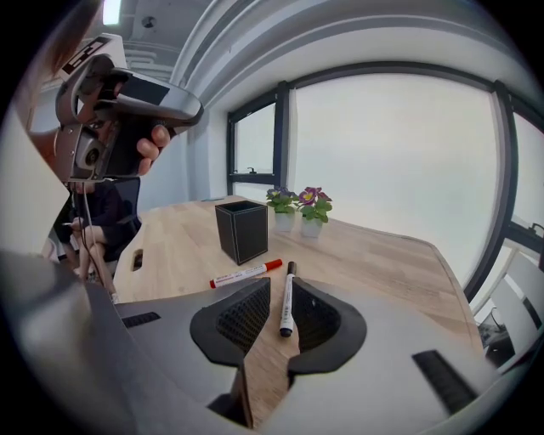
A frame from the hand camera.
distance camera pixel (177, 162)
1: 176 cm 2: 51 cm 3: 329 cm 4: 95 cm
1

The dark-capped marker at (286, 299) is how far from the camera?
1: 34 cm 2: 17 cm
2

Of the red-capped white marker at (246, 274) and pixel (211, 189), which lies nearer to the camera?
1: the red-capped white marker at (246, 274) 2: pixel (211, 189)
1

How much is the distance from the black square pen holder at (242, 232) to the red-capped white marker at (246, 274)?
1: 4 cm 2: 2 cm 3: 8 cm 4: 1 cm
3

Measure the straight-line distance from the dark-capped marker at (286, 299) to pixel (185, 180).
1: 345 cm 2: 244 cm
2

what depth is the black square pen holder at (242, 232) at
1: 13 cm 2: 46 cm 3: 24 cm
3

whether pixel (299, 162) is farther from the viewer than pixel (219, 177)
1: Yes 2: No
2

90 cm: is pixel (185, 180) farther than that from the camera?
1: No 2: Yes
2

